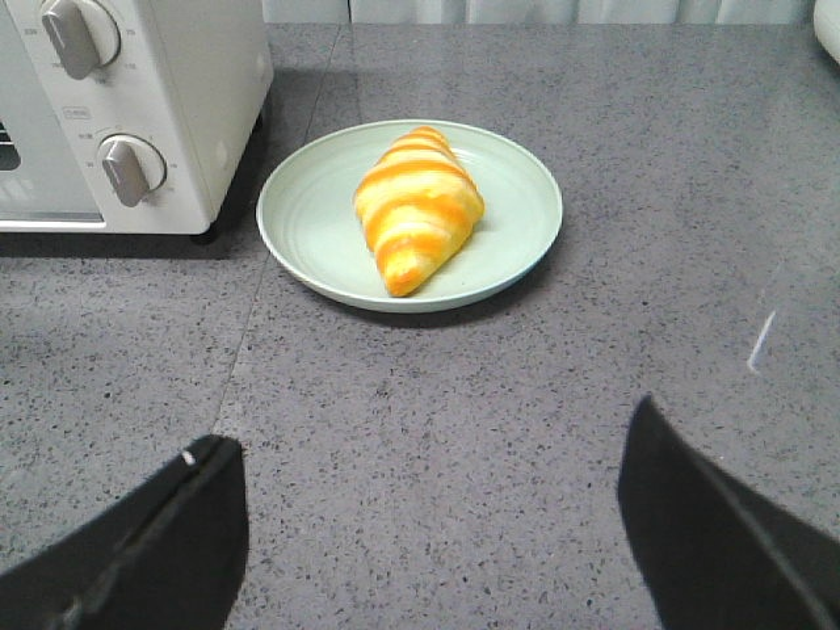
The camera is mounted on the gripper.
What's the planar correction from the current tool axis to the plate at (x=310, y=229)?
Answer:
Left 7.6cm, down 3.7cm
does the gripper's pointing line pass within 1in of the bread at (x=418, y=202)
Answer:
Yep
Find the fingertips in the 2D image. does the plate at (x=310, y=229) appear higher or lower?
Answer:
Higher
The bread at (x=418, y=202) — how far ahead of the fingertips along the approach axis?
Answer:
Roughly 28.7cm
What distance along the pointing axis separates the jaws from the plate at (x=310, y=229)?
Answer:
Roughly 32.6cm
